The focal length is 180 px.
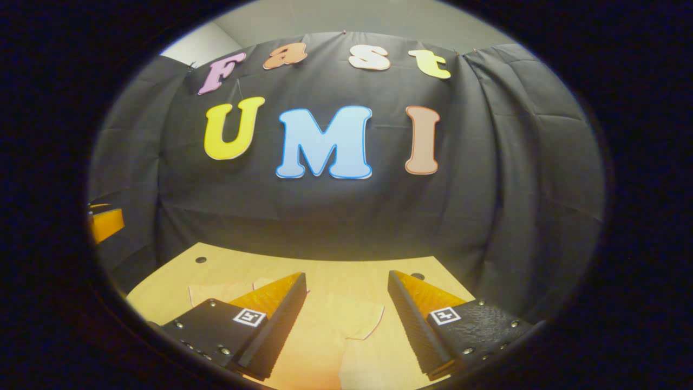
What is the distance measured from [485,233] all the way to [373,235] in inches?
21.91

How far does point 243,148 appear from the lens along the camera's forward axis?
0.584 meters

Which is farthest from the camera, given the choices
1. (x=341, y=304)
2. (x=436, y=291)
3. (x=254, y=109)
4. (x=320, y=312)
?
(x=254, y=109)

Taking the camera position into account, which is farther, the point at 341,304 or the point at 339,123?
the point at 339,123

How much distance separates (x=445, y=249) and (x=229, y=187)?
97.3cm

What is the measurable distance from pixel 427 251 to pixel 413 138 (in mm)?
527

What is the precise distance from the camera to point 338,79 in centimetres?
58.2

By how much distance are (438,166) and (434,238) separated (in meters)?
0.336

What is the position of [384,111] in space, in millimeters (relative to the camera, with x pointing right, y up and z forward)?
(147, 391, 594)

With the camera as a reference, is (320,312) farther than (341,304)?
No

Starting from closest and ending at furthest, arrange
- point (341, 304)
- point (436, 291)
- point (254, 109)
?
1. point (436, 291)
2. point (341, 304)
3. point (254, 109)

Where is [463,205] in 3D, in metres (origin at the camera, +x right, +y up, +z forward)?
(0.487, -0.029, 0.614)

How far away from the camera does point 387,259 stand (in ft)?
2.166

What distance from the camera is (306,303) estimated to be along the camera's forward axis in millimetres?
393

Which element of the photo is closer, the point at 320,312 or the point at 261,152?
the point at 320,312

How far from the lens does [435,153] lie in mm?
609

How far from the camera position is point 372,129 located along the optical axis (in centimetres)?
59.7

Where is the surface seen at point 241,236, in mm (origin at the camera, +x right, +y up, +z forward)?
(-461, -185, 641)

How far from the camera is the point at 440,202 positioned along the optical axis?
62.9cm

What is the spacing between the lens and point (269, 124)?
0.590m

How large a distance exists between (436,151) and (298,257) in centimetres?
73.6

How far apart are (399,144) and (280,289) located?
0.634m

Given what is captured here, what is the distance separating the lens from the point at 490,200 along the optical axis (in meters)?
0.604
